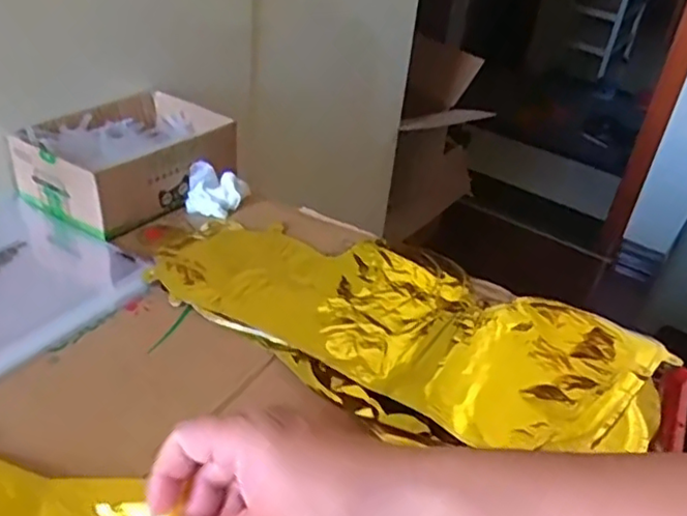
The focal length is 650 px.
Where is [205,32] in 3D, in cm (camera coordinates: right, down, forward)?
(-18.1, -29.6, 86.4)

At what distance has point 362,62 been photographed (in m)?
1.408

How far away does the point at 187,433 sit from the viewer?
31.1 cm

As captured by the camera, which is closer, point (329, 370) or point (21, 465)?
point (21, 465)

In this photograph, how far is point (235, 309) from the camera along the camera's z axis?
0.544 meters

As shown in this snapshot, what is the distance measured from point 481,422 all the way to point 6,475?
1.003 ft

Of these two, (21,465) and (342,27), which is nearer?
(21,465)

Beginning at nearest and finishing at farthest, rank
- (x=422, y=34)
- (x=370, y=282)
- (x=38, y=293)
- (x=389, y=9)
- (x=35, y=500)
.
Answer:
(x=35, y=500) → (x=370, y=282) → (x=38, y=293) → (x=389, y=9) → (x=422, y=34)

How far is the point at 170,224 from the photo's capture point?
65.0 cm

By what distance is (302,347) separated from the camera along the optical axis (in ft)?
1.674

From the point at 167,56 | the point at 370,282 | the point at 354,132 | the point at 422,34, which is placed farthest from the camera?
the point at 422,34

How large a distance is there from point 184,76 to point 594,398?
67.4 cm

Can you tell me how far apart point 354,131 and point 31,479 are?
1225 millimetres

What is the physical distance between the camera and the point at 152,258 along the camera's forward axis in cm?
59.2

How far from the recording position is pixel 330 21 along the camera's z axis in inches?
53.64

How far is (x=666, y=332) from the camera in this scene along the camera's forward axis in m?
1.901

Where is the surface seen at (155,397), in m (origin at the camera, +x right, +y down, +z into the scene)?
(-0.131, 0.097, 0.460)

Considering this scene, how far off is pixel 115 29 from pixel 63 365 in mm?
527

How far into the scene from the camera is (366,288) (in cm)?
59.7

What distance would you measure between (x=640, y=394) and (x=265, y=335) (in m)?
0.306

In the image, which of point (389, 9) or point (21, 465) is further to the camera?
point (389, 9)

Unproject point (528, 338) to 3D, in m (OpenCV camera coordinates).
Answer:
(0.157, 0.068, 0.546)

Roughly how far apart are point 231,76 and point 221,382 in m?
0.552
